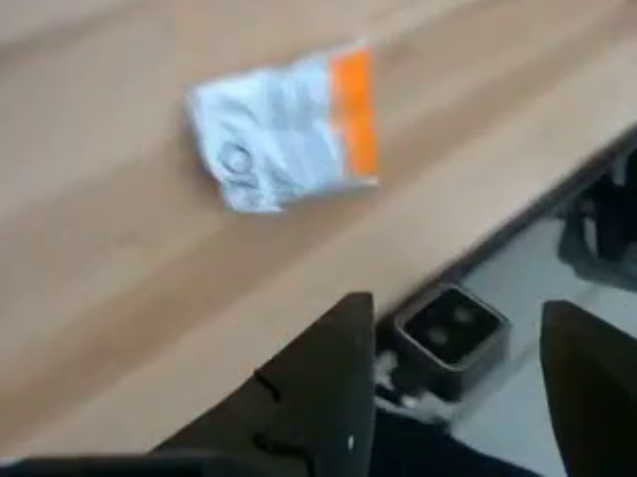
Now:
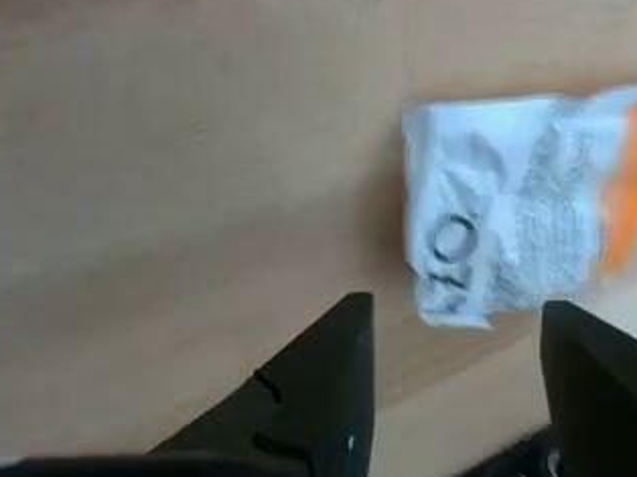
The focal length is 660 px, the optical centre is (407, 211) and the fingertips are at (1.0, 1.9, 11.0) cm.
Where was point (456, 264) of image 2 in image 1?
[245, 174]
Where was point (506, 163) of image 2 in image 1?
[253, 111]
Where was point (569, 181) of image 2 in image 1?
[302, 114]
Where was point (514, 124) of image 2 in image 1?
[249, 88]
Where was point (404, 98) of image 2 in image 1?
[181, 86]
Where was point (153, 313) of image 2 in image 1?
[75, 227]
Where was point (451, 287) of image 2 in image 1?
[247, 188]
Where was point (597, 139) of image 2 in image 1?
[310, 86]
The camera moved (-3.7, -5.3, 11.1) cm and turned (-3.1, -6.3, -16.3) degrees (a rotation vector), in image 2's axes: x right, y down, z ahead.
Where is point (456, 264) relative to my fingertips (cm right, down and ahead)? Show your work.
In image 1: (245, 174)
Lens distortion: small
Without the rotation = (245, 174) rotated by (3.1, 6.3, 16.3) degrees = (340, 106)
Parallax in y = 106 − 264 = -158 px
Pixels from centre = 106 − 211 = -105 px
Depth = (focal length × move down − pixels from centre × move ahead) / parallax = (660 × (-5.3) − (-105) × 11.1) / (-158) = (-3498 − (-1165.5)) / (-158) = -2332.5 / (-158) = 14.8 cm
Right of the camera = (x − centre x) × depth / focal length = (456 − 407) × 14.8 / 660 = 1.1 cm
Down from the camera = (y − centre y) × depth / focal length = (264 − 211) × 14.8 / 660 = 1.2 cm
From the fingertips = (right, down, depth) − fingertips = (1.1, 1.2, 14.8) − (1.0, 1.9, 11.0) = (0.1, -0.7, 3.8) cm
Between the fingers? no
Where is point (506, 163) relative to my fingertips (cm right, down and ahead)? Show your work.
In image 1: (253, 111)
Lens distortion: small
Without the rotation = (253, 111) rotated by (3.1, 6.3, 16.3) degrees = (364, 48)
Parallax in x = 364 − 506 = -142 px
Pixels from centre = 364 − 407 = -43 px
Depth = (focal length × move right − pixels from centre × move ahead) / parallax = (660 × (-3.7) − (-43) × 11.1) / (-142) = (-2442 − (-477.3)) / (-142) = -1964.7 / (-142) = 13.8 cm
Right of the camera = (x − centre x) × depth / focal length = (506 − 407) × 13.8 / 660 = 2.1 cm
Down from the camera = (y − centre y) × depth / focal length = (163 − 211) × 13.8 / 660 = -1.0 cm
From the fingertips = (right, down, depth) − fingertips = (2.1, -1.0, 13.8) − (1.0, 1.9, 11.0) = (1.1, -2.9, 2.8) cm
Between the fingers? no
